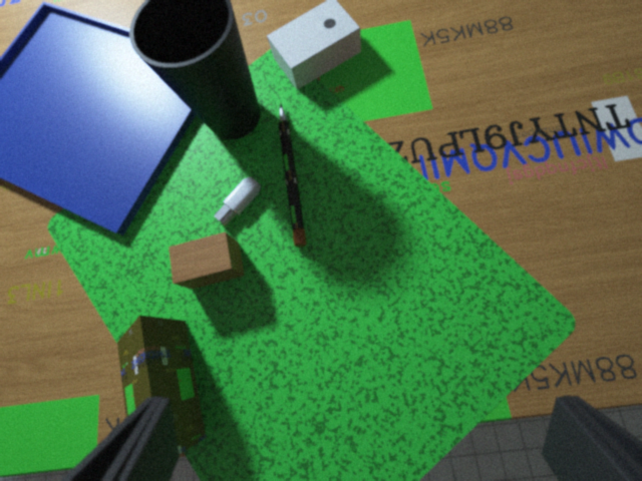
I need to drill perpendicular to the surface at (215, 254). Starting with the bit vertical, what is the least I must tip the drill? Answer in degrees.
0°
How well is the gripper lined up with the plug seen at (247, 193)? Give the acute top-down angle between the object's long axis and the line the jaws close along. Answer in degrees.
50°
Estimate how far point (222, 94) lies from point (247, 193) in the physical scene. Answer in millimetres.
84 mm
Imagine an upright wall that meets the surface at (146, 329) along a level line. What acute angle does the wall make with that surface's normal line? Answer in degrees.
88°
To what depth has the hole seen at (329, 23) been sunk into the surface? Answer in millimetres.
6 mm
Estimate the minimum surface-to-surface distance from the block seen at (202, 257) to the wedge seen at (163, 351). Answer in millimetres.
27 mm
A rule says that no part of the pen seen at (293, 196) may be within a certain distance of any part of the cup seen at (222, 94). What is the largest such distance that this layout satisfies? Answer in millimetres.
20 mm
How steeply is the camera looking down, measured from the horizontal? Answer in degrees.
73°
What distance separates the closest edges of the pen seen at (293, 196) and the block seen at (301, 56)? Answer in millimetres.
24 mm
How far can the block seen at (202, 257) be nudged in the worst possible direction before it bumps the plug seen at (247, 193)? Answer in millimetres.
18 mm
